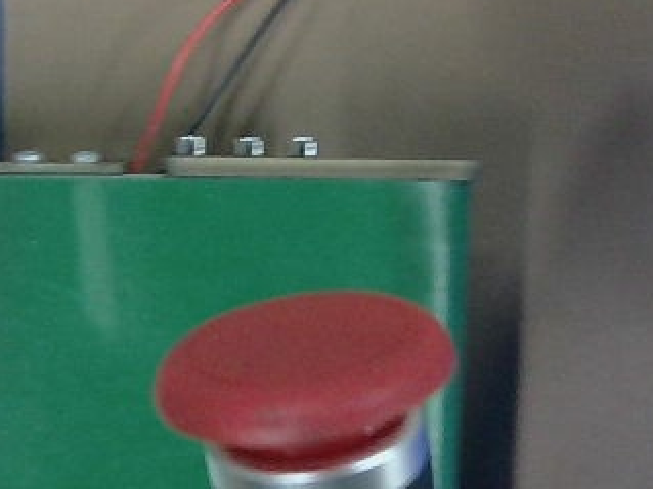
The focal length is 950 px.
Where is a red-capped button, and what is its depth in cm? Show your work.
Pixel: (297, 381)
Endpoints: (156, 379), (447, 379)
Span in the image = 447 − 156 = 291 px
Physical span ≈ 4.2 cm
Depth = focal length × physical span ÷ span in the image = 950 × 4.2 ÷ 291 = 13.7 cm
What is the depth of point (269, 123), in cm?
30.6
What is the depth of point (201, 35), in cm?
30.0
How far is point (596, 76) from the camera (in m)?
0.310
